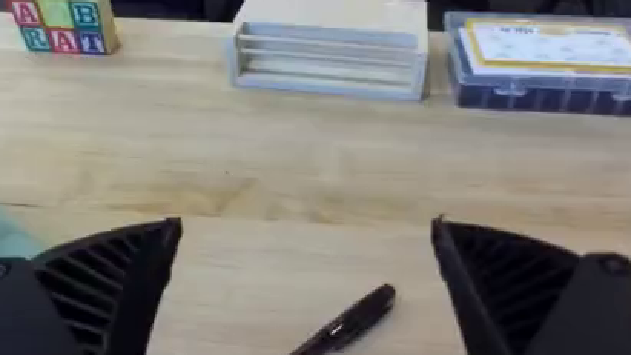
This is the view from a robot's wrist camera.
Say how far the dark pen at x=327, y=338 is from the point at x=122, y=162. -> Around 23.5 centimeters
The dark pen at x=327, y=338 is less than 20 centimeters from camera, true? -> No
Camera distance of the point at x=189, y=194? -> Around 42.8 centimeters
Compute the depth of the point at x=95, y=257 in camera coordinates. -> Around 15.3 centimeters
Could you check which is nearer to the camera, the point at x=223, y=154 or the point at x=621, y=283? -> The point at x=621, y=283
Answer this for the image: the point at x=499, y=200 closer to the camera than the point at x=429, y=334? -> No
